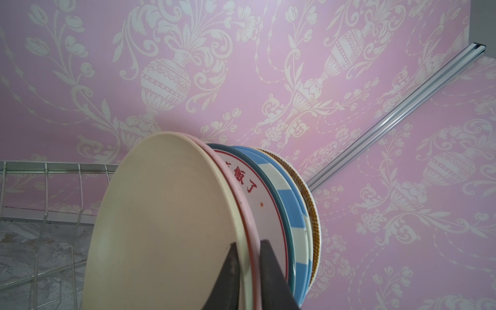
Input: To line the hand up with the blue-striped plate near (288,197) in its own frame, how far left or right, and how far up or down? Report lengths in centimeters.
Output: right: 3.9, then down: 2.9
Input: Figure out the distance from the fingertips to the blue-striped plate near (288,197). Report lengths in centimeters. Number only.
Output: 9.0
